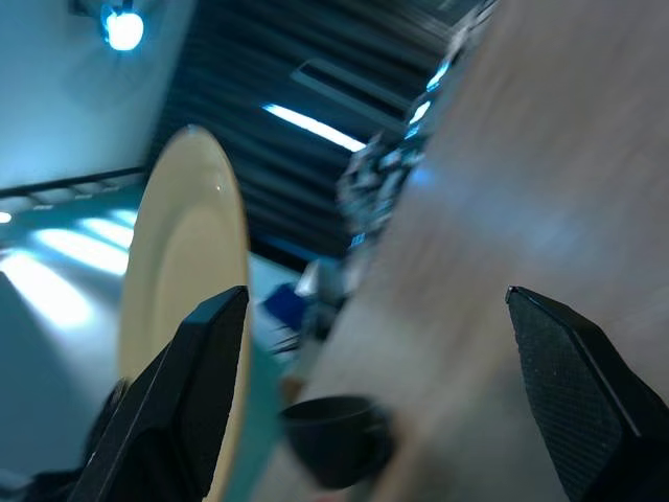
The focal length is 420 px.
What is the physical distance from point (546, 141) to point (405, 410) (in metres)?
0.214

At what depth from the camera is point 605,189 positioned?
0.202 metres

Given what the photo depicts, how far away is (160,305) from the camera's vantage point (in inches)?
11.24

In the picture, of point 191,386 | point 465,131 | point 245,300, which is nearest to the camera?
point 191,386

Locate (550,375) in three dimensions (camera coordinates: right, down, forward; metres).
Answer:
(0.045, 0.027, 0.089)

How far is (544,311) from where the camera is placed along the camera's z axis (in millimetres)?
92

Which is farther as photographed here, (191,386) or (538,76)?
(538,76)

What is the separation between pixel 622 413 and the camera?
0.067 meters

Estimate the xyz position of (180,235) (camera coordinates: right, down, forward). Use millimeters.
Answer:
(-97, -6, 265)

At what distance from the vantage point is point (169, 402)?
0.069 meters

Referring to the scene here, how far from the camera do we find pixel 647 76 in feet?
0.696

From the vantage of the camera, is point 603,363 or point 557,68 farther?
point 557,68

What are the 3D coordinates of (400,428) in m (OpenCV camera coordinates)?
(0.048, 0.134, 0.311)

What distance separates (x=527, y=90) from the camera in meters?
0.348

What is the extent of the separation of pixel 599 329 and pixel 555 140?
220mm

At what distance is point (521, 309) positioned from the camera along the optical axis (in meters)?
0.104

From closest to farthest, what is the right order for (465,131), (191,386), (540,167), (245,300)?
(191,386) → (245,300) → (540,167) → (465,131)

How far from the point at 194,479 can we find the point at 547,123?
11.80 inches

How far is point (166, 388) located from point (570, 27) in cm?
37.7

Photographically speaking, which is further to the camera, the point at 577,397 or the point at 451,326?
the point at 451,326

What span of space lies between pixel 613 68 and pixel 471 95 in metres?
0.282

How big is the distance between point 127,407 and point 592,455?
79 mm

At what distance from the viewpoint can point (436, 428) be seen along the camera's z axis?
26.3cm
